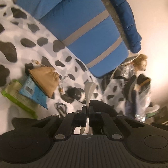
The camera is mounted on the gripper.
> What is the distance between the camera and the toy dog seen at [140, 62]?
91.2 centimeters
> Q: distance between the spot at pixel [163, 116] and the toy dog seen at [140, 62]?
259.1 centimeters
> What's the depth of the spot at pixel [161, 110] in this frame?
234.8 centimeters
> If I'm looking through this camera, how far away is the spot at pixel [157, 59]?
120.2 centimeters
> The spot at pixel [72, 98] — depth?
39.0 centimeters
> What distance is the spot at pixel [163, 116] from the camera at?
216.1 centimeters
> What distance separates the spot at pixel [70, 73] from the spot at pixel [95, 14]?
34.1 centimeters
